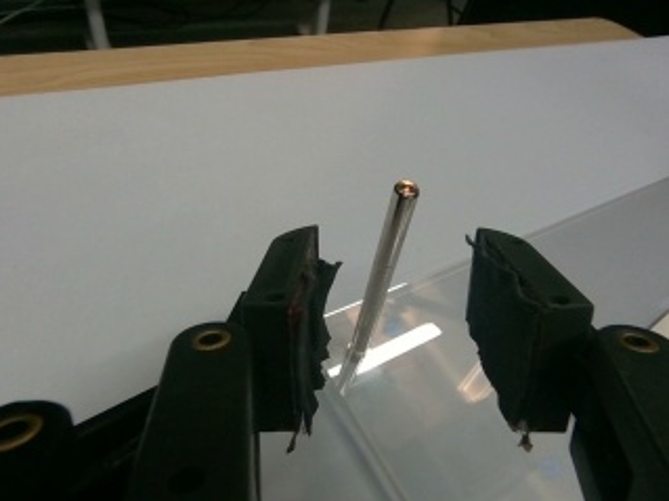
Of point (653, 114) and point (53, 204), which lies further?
point (653, 114)

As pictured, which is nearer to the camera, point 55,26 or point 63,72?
point 63,72

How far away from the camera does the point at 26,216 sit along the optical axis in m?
0.168

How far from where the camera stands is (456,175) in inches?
9.11

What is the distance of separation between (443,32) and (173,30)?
1542mm

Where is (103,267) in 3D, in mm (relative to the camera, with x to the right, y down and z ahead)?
(-79, 6, 158)

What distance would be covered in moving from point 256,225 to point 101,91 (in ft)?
0.392

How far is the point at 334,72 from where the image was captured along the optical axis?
28.5 centimetres

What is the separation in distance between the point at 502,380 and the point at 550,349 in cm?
1.3

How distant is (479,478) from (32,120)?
0.750ft

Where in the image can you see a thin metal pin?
(380, 284)

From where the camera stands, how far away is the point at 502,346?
8.0cm

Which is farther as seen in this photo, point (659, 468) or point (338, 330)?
point (338, 330)

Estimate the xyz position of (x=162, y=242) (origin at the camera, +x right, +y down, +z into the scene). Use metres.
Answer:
(-0.063, -0.003, 0.170)

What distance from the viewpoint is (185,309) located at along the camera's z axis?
0.497ft

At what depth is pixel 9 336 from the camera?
0.136 m

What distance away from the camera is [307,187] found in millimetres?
204

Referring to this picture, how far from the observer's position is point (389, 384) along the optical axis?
0.473 ft
